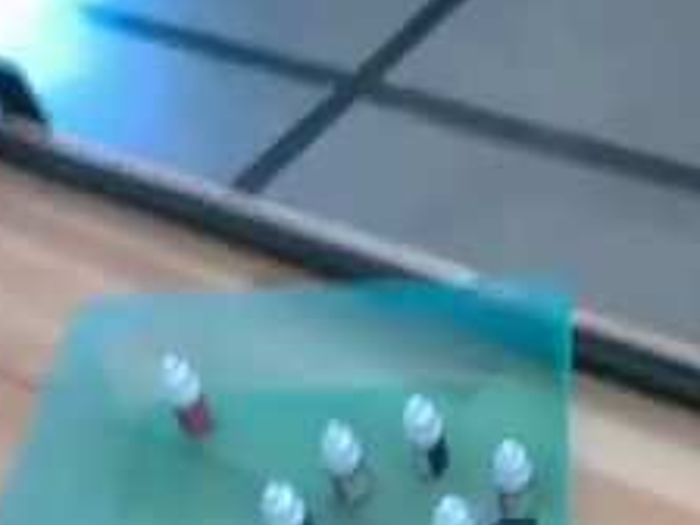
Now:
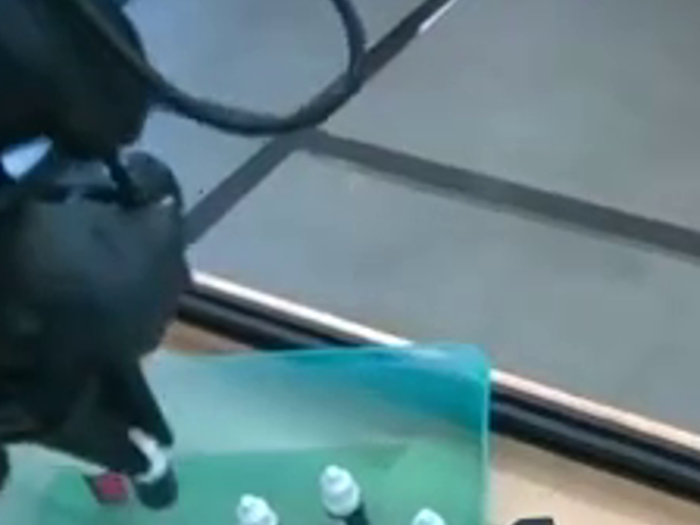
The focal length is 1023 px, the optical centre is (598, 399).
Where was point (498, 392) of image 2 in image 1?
[578, 330]
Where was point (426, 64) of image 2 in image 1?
[486, 15]
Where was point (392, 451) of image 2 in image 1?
[472, 386]
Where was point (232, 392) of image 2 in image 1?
[314, 326]
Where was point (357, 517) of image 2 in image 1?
[438, 450]
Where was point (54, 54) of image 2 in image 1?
moved
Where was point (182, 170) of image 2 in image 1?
[251, 117]
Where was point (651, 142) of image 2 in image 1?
out of view
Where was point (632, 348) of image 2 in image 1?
[695, 300]
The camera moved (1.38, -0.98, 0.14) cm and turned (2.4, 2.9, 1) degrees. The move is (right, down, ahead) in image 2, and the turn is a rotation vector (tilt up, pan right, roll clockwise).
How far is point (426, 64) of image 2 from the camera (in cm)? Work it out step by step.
In image 1: (486, 15)
Lens distortion: small
Without the rotation = (486, 15) rotated by (-2.4, -2.9, -1) degrees = (429, 63)
Disparity in x = 429 - 426 = 3 px, too small to triangulate
Depth ≈ 240.6 cm
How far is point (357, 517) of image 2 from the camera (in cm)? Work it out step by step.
In image 1: (438, 450)
Lens distortion: small
Without the rotation = (438, 450) rotated by (-2.4, -2.9, -1) degrees = (385, 497)
Disparity in x = 385 - 357 = 28 px
Pixels from centre = 385 - 598 = -213 px
Depth = (focal length × move right - pixels from centre × move ahead) / disparity = (1023 × 1.38 - (-213) × 0.14) / 28 = (1411.74 - (-29.82)) / 28 = 1441.56 / 28 = 51.5 cm
